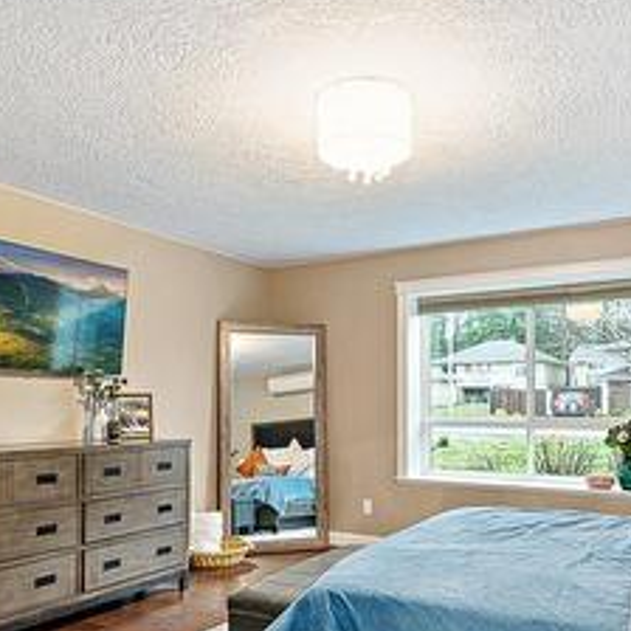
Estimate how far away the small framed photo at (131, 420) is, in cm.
417.6
